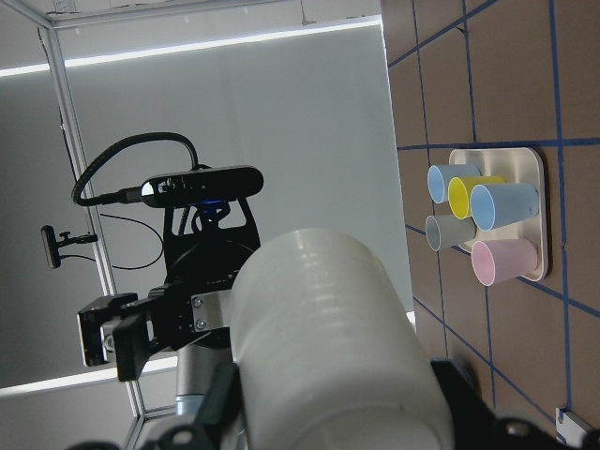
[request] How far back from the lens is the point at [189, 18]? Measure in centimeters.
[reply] 125.9
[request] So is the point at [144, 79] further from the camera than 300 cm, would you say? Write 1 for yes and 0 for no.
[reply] 0
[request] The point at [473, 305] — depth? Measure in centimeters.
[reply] 97.9
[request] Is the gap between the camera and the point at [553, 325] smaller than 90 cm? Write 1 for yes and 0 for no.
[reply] 1
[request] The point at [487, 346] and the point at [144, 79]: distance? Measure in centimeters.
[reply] 195.2
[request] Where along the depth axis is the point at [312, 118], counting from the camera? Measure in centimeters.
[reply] 225.6
